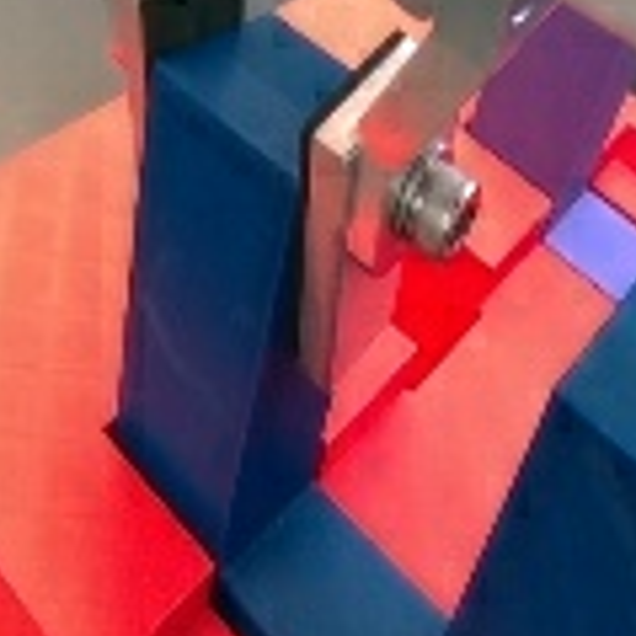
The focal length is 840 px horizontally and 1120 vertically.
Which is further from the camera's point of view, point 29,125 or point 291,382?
point 29,125

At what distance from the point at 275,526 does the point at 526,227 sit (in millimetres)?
103

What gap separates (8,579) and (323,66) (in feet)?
0.277

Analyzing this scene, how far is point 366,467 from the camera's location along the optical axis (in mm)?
184

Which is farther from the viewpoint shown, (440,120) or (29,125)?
(29,125)

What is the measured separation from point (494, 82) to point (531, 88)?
0.035 ft

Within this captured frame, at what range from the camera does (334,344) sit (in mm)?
133

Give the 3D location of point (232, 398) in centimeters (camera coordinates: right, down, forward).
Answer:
(-1.4, 1.0, 13.7)

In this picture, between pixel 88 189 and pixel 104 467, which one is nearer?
pixel 104 467

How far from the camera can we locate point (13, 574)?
13.7 cm

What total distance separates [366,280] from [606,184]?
0.162m

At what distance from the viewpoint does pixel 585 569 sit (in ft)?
0.355

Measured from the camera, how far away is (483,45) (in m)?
0.102

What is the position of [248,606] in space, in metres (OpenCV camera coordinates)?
(-0.013, 0.041, 0.154)

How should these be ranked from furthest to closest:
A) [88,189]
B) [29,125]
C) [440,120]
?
[29,125] > [88,189] > [440,120]

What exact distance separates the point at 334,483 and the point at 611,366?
79mm

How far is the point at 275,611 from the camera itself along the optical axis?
15.4 centimetres

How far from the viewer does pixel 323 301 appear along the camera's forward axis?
129mm

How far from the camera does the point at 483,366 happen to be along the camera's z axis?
8.31 inches

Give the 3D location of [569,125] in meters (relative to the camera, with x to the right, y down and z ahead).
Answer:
(0.065, -0.037, 0.231)

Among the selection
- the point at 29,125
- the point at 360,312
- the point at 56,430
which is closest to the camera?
the point at 360,312

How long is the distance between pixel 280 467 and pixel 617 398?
68 mm

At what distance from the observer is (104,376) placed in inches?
6.57
